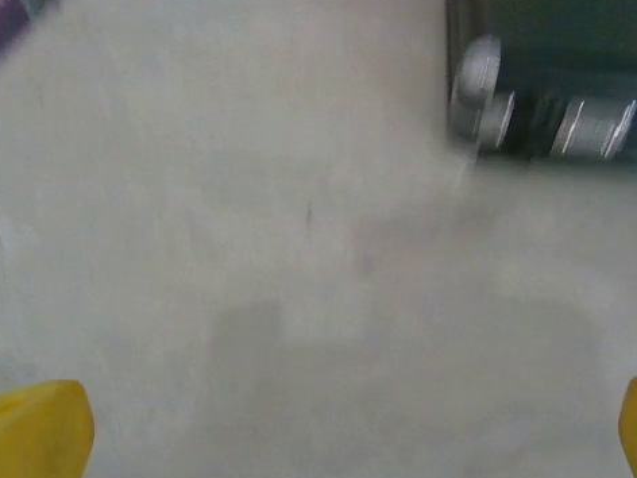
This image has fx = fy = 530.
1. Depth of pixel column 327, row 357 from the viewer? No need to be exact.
22 centimeters
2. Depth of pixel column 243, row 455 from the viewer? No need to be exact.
20 centimeters
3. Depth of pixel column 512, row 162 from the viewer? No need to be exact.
27 centimeters
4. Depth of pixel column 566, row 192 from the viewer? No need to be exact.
27 centimeters
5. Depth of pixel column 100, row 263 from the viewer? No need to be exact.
25 centimeters
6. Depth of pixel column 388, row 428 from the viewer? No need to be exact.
20 centimeters
